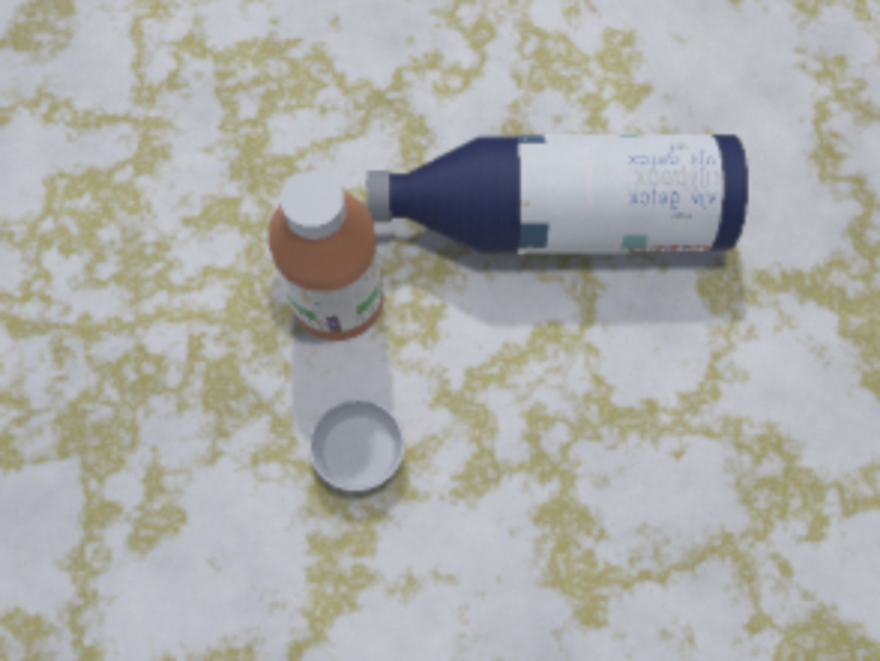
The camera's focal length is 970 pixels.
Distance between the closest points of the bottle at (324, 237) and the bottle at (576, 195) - 1.2 cm
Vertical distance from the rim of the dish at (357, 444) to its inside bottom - 1.4 cm
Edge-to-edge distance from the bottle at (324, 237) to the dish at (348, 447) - 4.3 cm
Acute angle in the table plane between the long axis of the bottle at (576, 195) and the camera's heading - 89°
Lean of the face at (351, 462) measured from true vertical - 89°
